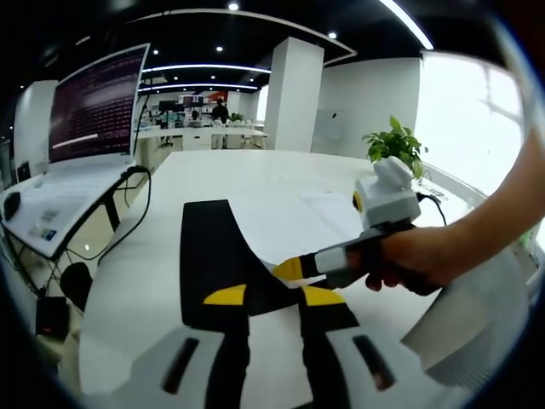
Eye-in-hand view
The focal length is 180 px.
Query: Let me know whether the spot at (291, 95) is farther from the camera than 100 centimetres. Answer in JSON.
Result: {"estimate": true}
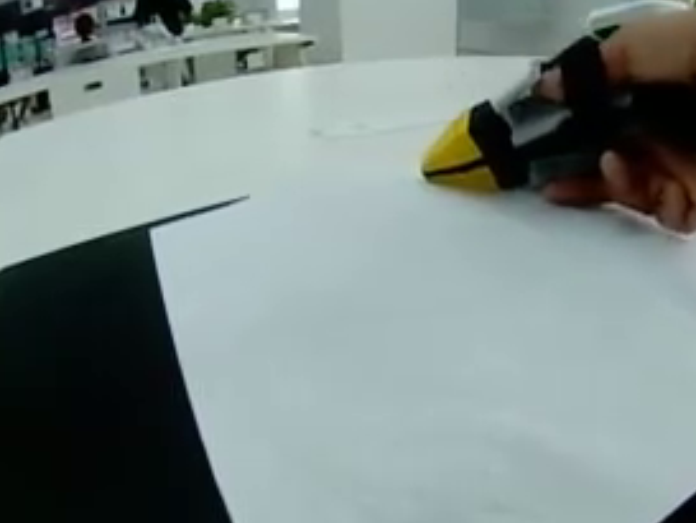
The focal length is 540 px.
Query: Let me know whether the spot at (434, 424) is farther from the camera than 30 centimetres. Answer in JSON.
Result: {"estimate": false}
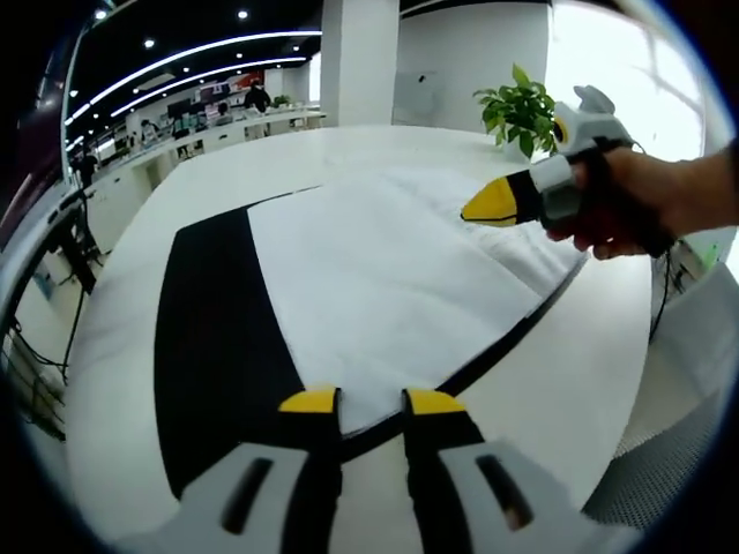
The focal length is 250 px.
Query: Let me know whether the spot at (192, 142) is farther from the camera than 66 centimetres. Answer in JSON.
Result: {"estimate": true}
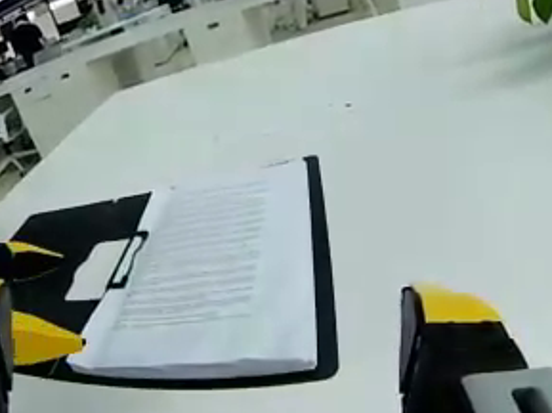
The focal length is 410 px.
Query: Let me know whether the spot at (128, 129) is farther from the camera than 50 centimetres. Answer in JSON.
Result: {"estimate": true}
